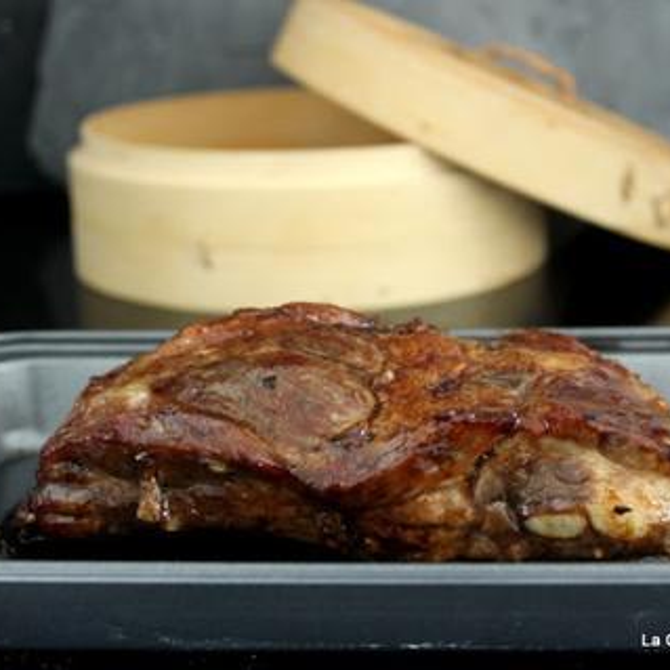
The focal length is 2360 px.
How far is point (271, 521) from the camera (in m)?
0.752
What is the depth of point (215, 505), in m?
0.754
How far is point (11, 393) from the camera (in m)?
0.884
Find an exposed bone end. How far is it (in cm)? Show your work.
Position in the image: (557, 526)
Opposite edges: (526, 526), (587, 526)
Span in the image = 587 - 526 = 61 px
Actual span ≈ 1.9 cm
Depth = focal length * actual span / span in the image = 2360 * 1.9 / 61 = 73.5 cm
